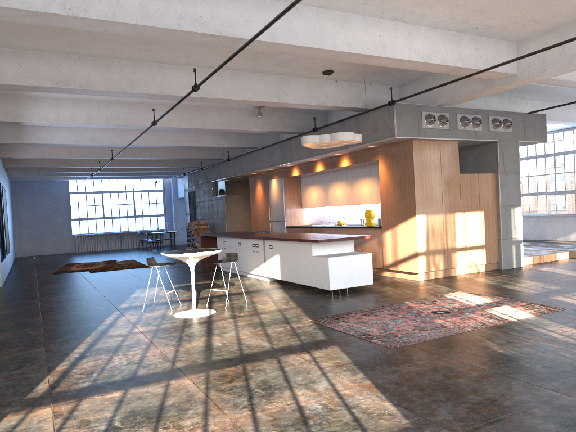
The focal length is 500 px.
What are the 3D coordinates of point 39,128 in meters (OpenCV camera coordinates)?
(-6.69, -2.44, 12.34)

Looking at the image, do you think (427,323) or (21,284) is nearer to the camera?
(427,323)

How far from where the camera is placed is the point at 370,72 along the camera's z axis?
9.30 meters

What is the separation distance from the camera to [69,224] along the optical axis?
24511 millimetres

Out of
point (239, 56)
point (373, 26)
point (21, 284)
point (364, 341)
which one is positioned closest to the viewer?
point (364, 341)

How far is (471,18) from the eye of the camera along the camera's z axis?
6.83 metres

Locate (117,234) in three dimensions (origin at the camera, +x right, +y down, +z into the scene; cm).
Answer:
(-986, 38, 2559)

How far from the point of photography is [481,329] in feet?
18.6

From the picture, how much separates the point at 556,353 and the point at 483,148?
6904mm

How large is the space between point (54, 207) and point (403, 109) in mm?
20639

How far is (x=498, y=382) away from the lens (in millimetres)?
4003

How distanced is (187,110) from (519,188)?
753cm

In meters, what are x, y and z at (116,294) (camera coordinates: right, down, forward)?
(-3.82, 1.34, 9.87)

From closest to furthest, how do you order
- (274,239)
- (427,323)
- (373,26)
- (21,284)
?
(427,323)
(373,26)
(274,239)
(21,284)

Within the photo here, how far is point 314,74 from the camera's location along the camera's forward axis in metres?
9.21

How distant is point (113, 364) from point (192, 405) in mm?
1635

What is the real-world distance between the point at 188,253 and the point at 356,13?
12.9ft

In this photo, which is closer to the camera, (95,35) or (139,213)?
(95,35)

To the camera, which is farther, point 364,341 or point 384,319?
point 384,319

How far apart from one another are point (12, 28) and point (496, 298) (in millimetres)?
7499

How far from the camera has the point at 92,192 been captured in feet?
82.4

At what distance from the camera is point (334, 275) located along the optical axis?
8363 mm

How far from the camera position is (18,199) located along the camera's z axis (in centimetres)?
2345
